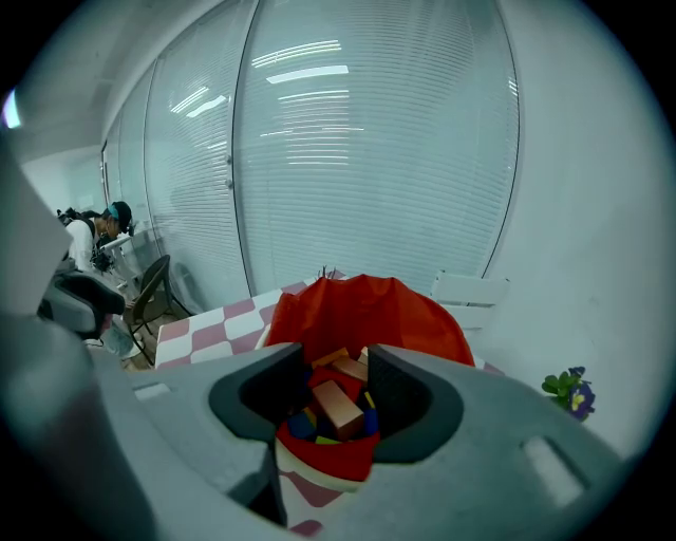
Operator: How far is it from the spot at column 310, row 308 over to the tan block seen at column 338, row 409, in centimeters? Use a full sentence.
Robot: The estimated distance from the tan block seen at column 338, row 409 to the spot at column 310, row 308 is 10.9 cm.
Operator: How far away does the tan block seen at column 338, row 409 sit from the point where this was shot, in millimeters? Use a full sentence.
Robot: From the lens, the tan block seen at column 338, row 409 is about 129 mm away.
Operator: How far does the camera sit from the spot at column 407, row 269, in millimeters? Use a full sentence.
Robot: From the lens, the spot at column 407, row 269 is about 583 mm away.
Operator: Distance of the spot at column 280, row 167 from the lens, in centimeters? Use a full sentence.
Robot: The z-distance from the camera to the spot at column 280, row 167 is 52.9 cm.
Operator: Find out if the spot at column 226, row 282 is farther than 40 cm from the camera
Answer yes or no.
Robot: yes
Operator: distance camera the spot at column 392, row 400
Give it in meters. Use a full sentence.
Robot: From the viewpoint of this photo, the spot at column 392, row 400 is 0.070 m away.
